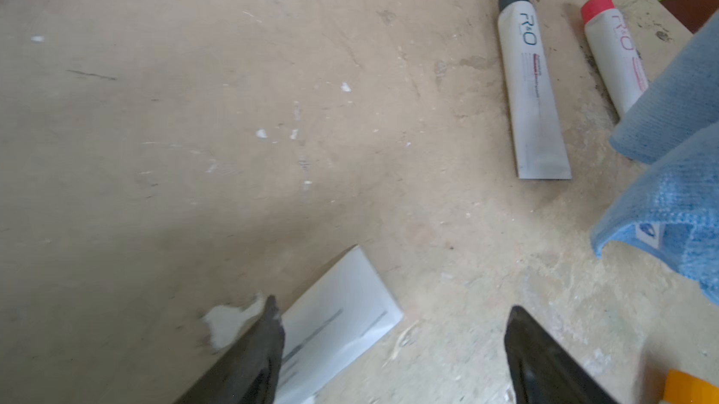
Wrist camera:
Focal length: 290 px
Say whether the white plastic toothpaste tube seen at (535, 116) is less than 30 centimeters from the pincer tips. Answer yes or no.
Yes
